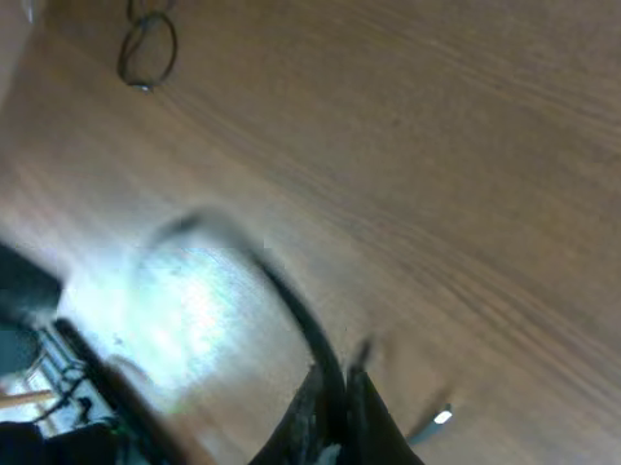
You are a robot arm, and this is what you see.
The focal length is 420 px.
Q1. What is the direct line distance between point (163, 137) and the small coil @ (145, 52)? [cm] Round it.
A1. Around 13 cm.

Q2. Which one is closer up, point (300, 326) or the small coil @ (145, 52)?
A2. Point (300, 326).

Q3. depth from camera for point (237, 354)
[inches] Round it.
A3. Around 17 in.

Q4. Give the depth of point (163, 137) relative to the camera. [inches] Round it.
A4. Around 21 in.

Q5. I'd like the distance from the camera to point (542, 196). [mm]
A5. Around 316 mm.

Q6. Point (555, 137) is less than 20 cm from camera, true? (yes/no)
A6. No.

